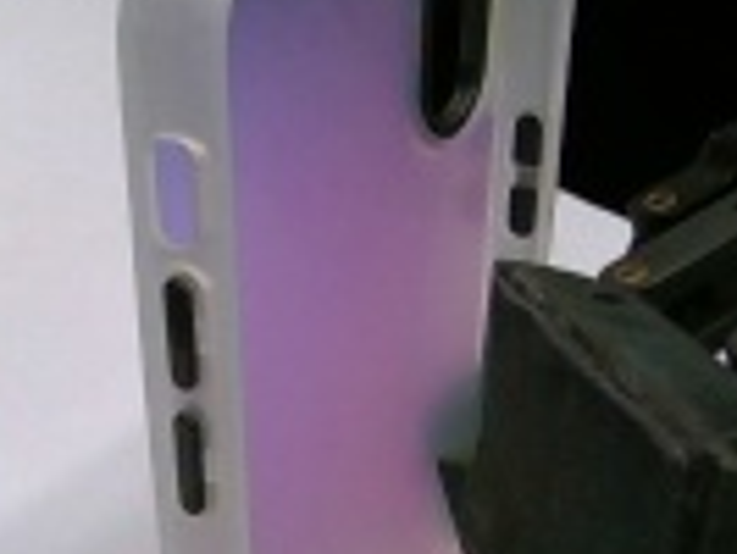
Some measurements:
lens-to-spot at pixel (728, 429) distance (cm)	9
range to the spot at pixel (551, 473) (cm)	10
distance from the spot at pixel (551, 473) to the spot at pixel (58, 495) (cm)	25
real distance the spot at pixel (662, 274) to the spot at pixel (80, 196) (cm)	28
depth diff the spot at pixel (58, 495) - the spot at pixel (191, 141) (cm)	21
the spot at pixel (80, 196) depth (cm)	45
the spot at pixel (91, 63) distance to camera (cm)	55
